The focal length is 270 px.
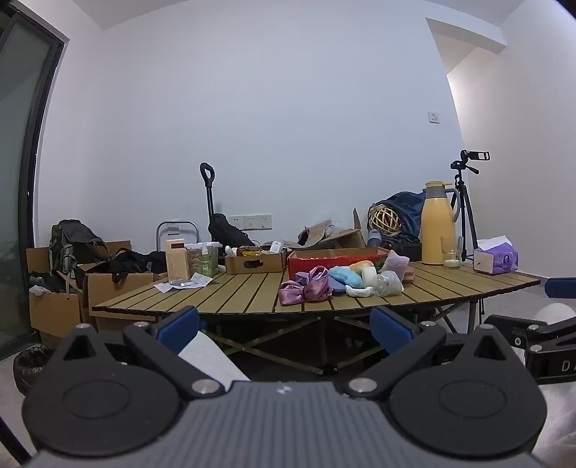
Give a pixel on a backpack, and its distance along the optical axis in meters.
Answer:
(72, 245), 1.262 meters

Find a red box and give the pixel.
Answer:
[334,259]

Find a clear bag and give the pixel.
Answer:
(389, 284)

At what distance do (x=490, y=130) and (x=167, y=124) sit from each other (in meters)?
3.03

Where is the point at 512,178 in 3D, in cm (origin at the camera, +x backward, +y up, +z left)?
(-183.8, 61.8, -217.7)

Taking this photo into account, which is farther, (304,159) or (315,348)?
(304,159)

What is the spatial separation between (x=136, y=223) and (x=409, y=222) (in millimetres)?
1680

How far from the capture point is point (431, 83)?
1503mm

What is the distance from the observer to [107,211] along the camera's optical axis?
5.226ft

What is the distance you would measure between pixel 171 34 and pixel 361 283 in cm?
224.2

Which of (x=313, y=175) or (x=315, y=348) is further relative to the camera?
(x=313, y=175)

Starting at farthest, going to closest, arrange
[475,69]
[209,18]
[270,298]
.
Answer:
[475,69]
[209,18]
[270,298]

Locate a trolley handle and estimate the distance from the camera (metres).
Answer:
(208,194), 1.334 metres

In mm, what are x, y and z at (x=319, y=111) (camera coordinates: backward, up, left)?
(-1545, 824, -213)

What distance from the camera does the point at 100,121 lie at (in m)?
1.55

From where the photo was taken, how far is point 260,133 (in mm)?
1562

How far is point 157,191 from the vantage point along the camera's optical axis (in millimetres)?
1589

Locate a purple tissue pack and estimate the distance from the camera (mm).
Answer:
(496,257), 593 mm

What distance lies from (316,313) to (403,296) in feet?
0.69

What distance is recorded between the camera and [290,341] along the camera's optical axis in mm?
658

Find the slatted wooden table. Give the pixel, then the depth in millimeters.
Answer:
(230,298), 640 millimeters

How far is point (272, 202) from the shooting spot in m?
1.58

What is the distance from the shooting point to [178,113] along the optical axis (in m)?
1.56
